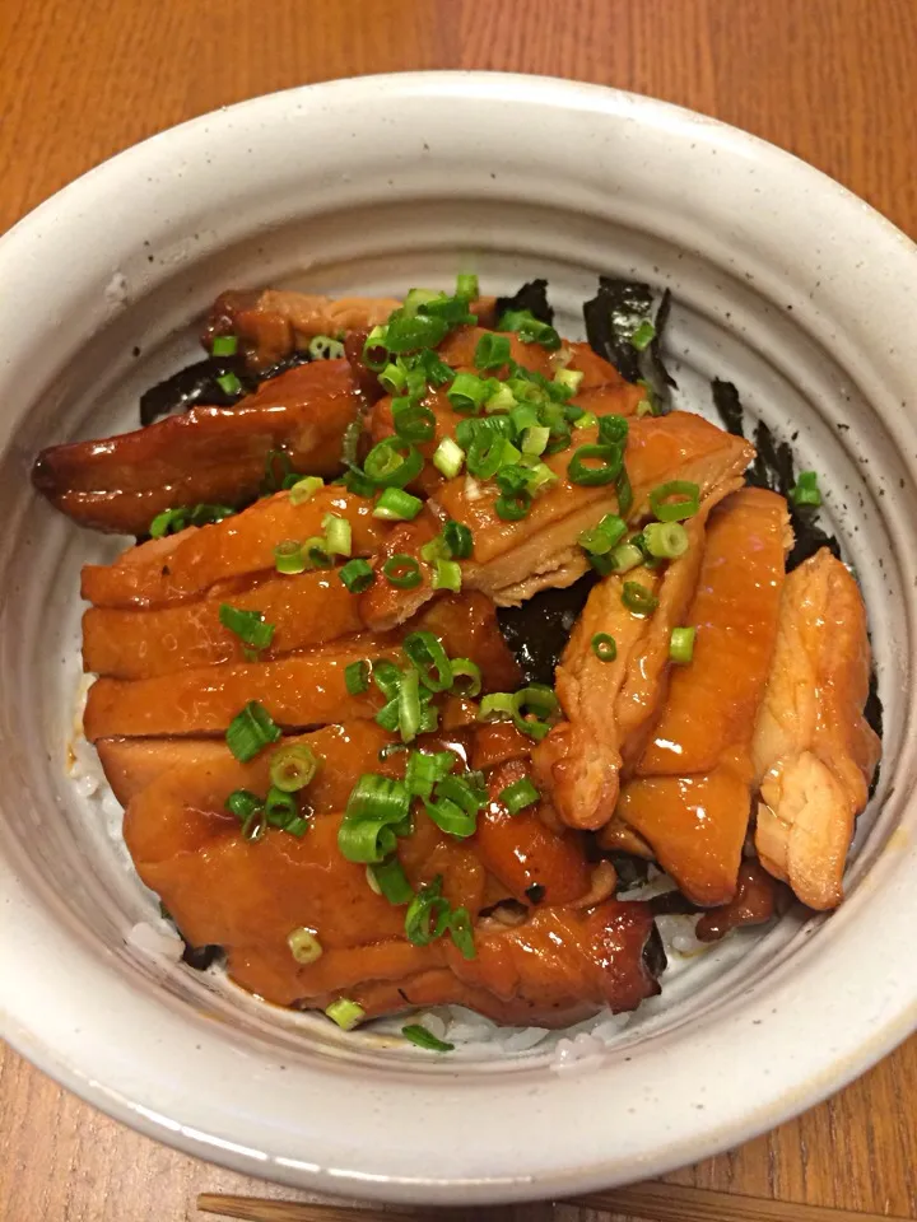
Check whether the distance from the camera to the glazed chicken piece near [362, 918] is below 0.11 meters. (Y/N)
N
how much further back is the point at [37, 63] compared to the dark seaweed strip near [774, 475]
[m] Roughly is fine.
0.06 meters
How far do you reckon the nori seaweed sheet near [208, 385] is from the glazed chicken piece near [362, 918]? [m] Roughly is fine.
0.10 meters
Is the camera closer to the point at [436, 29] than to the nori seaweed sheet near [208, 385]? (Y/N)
N
